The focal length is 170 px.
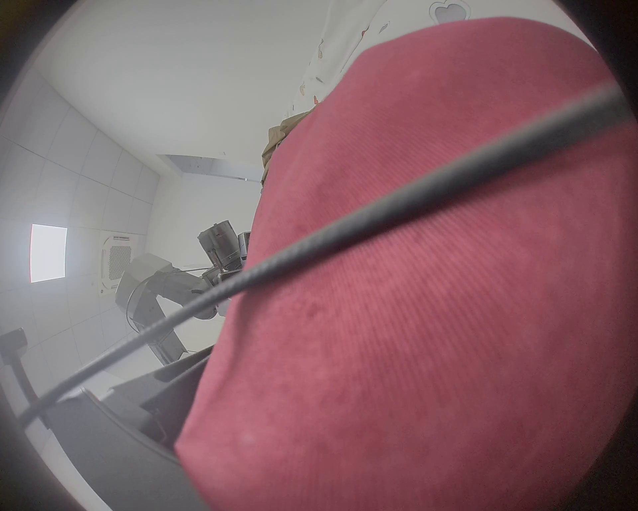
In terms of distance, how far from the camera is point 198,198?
8.818 feet

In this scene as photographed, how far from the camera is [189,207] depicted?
258.9 cm

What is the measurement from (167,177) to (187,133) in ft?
6.07

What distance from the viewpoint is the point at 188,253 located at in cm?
250.4

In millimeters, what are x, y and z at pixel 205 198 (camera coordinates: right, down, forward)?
(-2085, -1074, 2756)

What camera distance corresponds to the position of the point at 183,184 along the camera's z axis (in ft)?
8.44

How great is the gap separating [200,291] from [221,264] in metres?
0.07

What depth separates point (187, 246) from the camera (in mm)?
2514

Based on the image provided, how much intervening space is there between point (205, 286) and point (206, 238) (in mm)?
92

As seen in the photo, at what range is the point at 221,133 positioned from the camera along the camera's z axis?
1.37 meters

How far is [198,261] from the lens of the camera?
2574 millimetres

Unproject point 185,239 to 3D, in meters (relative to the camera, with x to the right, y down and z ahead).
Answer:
(-2.274, -0.309, 2.507)

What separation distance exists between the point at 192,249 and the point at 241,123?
2232mm

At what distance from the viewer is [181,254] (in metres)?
2.45

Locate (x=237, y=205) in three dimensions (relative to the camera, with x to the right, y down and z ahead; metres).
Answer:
(-1.551, -0.975, 3.041)

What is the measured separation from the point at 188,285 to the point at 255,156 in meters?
2.02

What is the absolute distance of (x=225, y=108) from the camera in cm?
101.2
